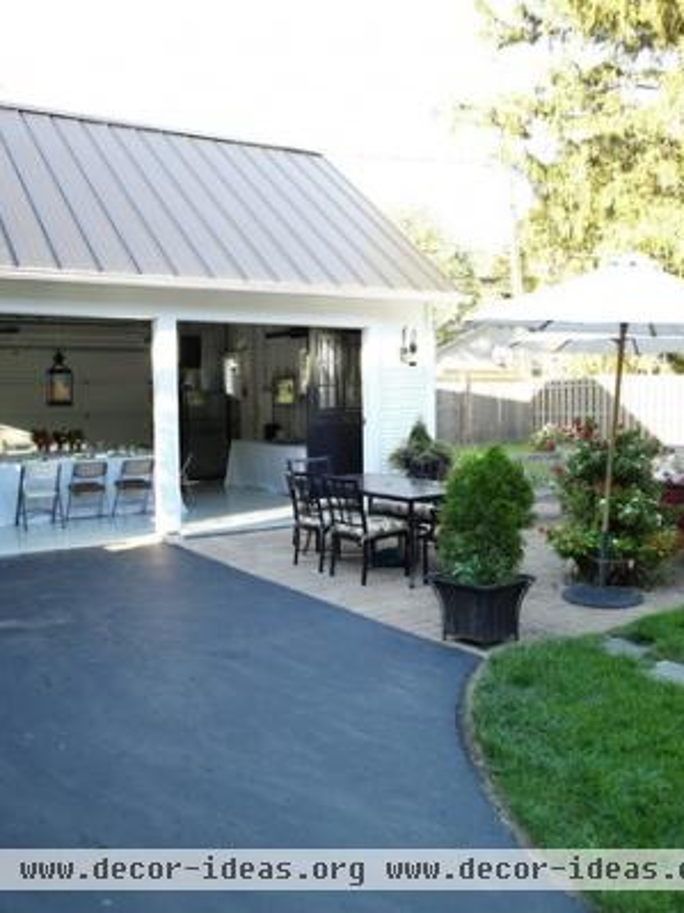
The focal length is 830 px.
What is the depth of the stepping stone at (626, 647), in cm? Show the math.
Edge pixels: (602, 642), (649, 653)
Actual size ~ 31.9 cm
Size in the image = sqrt((649 - 602)**2 + (653 - 642)**2) = 48 px
Distance = focal length * actual size / size in the image = 830 * 31.9 / 48 = 551.6 cm
